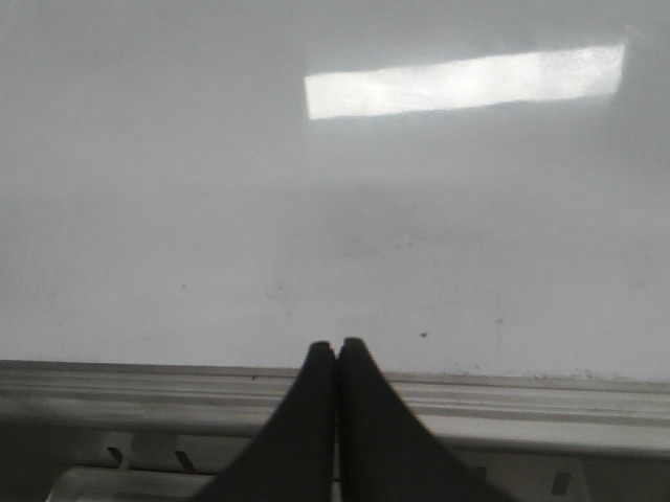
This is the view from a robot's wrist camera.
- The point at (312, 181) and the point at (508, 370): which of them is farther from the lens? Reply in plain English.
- Looks like the point at (312, 181).
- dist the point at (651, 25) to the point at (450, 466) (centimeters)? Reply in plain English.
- 26.8 cm or so.
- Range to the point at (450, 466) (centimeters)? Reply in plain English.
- Looks like 6.8 cm.
